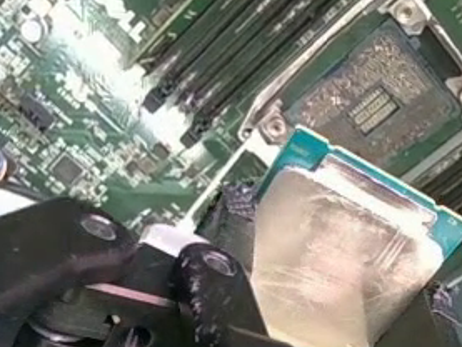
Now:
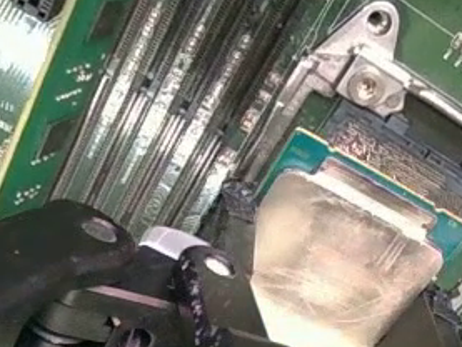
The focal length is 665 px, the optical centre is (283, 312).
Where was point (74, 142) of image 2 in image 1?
out of view
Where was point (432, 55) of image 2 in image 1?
[445, 6]
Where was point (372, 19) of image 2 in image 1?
out of view
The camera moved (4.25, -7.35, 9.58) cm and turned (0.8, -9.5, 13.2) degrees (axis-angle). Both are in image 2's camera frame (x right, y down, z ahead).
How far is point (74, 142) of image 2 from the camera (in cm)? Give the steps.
Same point in image 1: out of view, so can't triangulate
Depth ≈ 16.4 cm
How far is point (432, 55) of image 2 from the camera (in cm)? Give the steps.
Same point in image 1: (445, 6)
Lens distortion: small
Without the rotation = (445, 6) rotated by (-0.8, 9.5, -13.2) degrees = (487, -40)
Shift in y = -40 − 55 = -95 px
Pixels from centre = -40 − 312 = -352 px
Depth = (focal length × move down − pixels from centre × move ahead) ÷ shift = (665 × (-7.35) − (-352) × 9.58) ÷ (-95) = (-4887.75 − (-3372.16)) ÷ (-95) = -1515.59 ÷ (-95) = 16.0 cm
